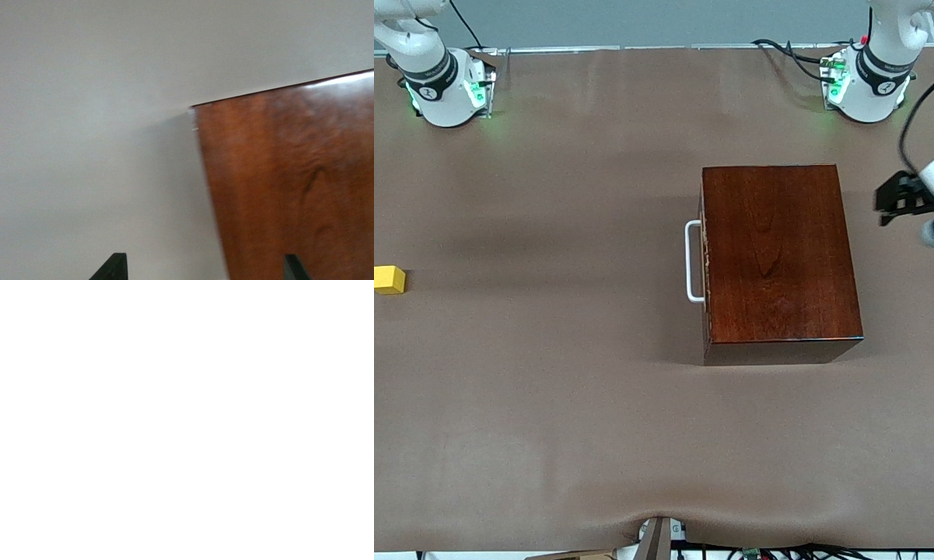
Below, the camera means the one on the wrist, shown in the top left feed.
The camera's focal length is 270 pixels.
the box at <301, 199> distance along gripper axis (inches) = 8
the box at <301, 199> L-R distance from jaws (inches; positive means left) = -5
